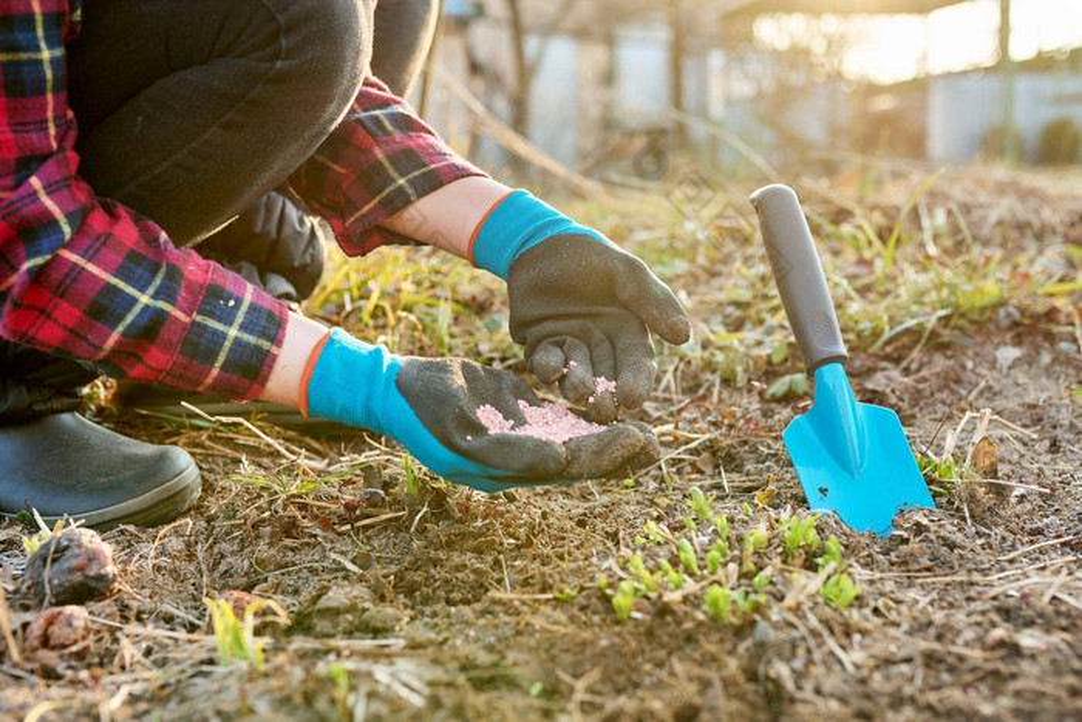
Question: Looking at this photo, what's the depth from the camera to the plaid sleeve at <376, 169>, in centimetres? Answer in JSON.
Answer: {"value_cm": 77.2}

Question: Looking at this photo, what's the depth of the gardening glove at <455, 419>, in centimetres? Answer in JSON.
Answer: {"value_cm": 61.3}

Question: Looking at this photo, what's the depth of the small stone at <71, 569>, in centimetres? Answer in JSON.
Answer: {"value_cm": 59.4}

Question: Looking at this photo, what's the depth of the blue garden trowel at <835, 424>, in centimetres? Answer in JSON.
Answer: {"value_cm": 71.8}

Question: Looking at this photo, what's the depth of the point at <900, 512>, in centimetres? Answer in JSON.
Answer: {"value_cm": 67.3}

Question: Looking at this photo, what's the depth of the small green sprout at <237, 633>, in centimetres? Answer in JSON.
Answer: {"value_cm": 53.8}

